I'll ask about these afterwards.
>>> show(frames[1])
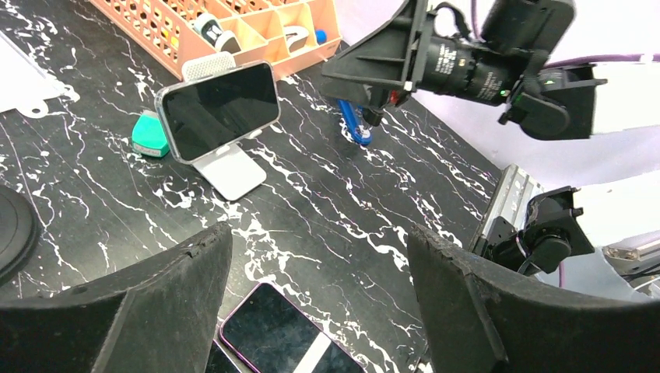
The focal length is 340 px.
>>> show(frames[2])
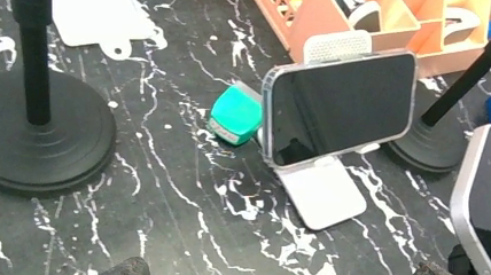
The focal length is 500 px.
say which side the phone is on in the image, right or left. Right.
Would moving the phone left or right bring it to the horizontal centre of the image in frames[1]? Right.
